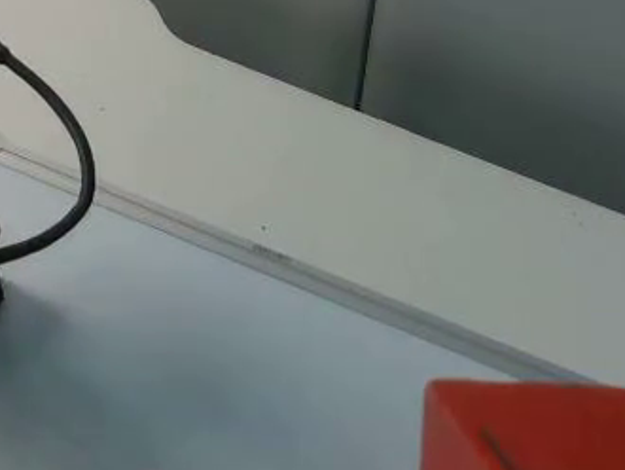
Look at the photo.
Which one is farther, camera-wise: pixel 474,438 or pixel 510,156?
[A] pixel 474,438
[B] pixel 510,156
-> [B]
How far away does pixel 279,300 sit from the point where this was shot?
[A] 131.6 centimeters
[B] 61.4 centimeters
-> [B]
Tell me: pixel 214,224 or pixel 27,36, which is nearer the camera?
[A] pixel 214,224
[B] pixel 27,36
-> [A]
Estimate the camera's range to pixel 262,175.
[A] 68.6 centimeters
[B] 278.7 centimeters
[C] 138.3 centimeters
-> [A]
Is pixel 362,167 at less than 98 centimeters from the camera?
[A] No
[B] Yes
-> [B]
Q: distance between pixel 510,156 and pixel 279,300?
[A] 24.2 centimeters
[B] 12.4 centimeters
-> [A]
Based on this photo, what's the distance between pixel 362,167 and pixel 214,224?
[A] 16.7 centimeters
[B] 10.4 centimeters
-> [B]
